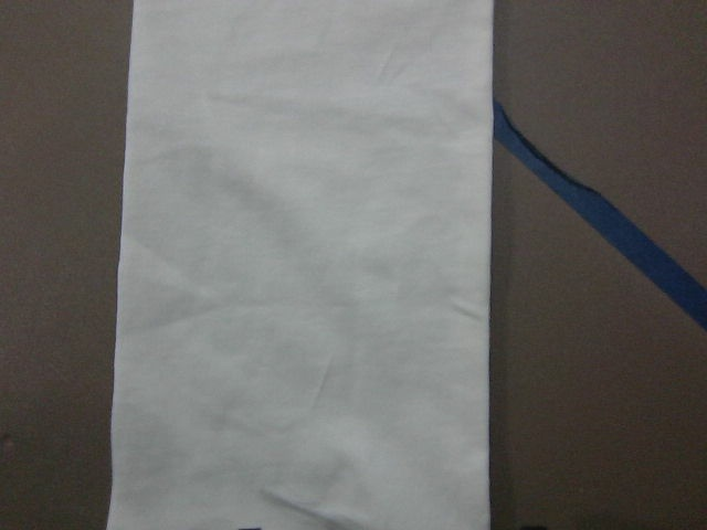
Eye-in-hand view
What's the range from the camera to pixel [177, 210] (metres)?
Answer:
About 0.175m from the camera.
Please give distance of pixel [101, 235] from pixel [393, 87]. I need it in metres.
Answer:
Roughly 0.116m.
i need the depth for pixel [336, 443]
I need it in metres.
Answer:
I'd say 0.159m.
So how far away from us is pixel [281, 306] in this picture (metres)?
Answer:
That's 0.168m.
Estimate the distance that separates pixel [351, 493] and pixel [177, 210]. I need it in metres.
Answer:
I'd say 0.108m.
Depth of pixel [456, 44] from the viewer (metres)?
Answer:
Roughly 0.173m.
